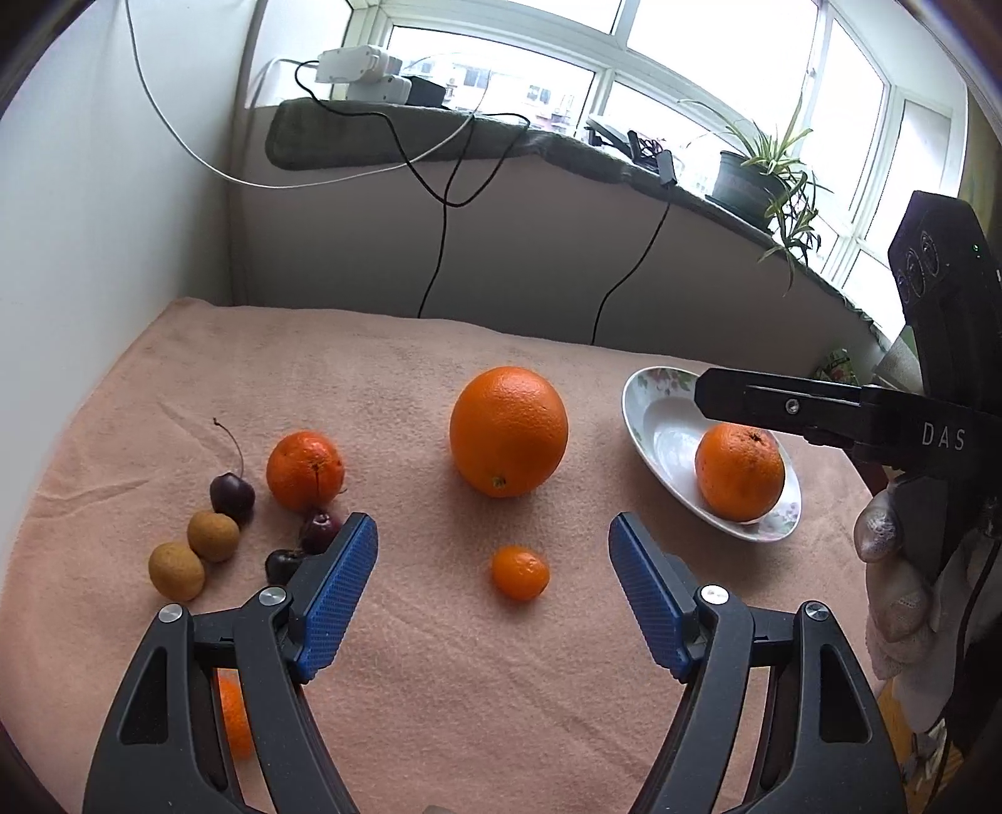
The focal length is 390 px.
From the camera's view, which of the two is not the rightmost: the potted plant or the large orange seen at column 509, row 416? Return JSON.
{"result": "the large orange"}
In an unaltered print of this photo, which half, left or right, should you tell a friend to check for the potted plant? Return JSON.
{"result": "right"}
Scanning this photo from bottom to top, which do you reach first, the large orange seen at column 509, row 416 or the potted plant? Return JSON.
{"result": "the large orange"}
